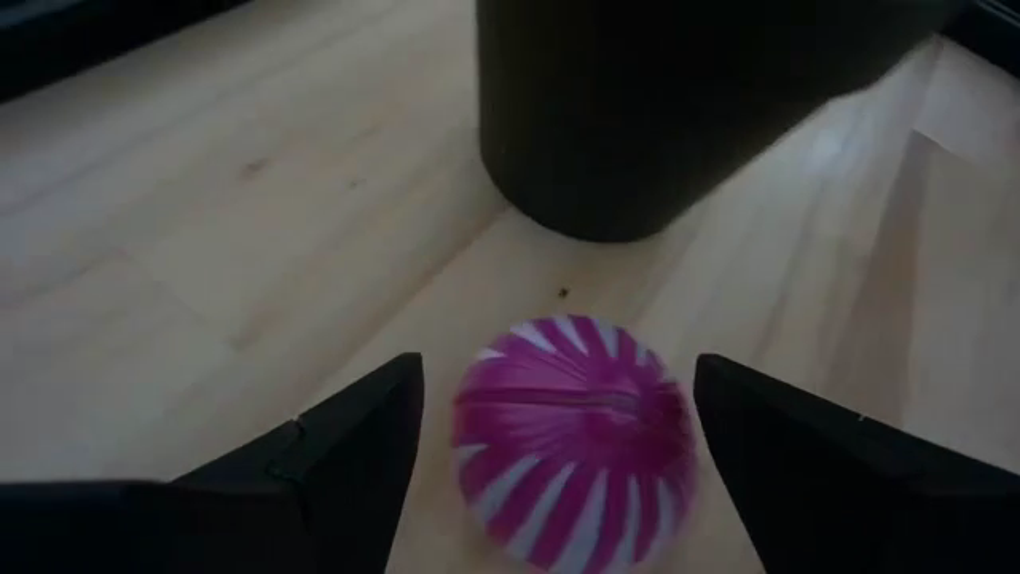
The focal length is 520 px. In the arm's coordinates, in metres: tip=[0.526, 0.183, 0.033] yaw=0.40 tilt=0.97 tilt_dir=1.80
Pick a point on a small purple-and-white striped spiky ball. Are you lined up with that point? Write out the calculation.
Small purple-and-white striped spiky ball: at (574, 439)
Where the gripper would land if it went straight down: (561, 381)
Error right in the picture ≈ 0.000 m
Error up in the picture ≈ -0.015 m
Picture right, in the arm's axes = (cos(yaw), sin(yaw)) = (cos(0.40), sin(0.40)) = (0.921, 0.389)
Picture up, in the arm's axes = (-sin(yaw), cos(yaw)) = (-0.389, 0.921)
Move = error right × picture right + error up × picture up = 0.000 × (0.921, 0.389) + (-0.015) × (-0.389, 0.921) = (0.006, -0.014) m
New position = tip + move = (0.526, 0.183) + (0.006, -0.014) = (0.532, 0.169) m
Length of the move = √(0.006² + (-0.014)²) = 0.015 m
Lined up (within 0.02 m)? 0.015 < 0.02, so yes
